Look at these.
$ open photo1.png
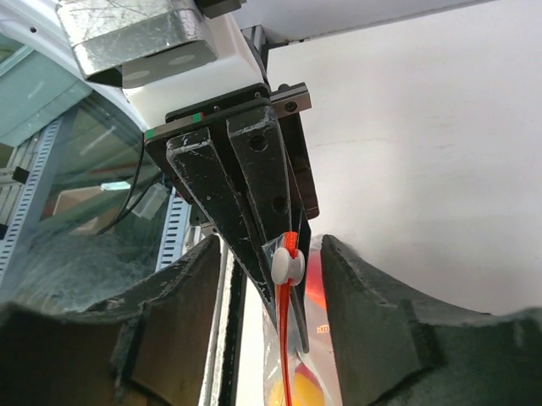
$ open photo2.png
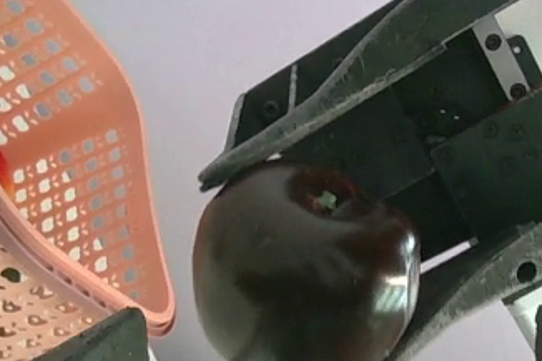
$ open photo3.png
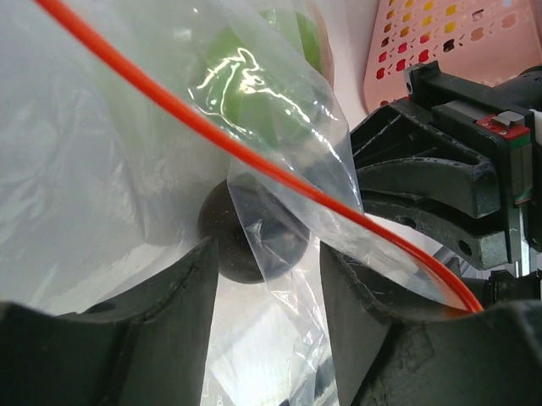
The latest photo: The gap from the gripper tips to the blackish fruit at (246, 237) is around 25 mm.
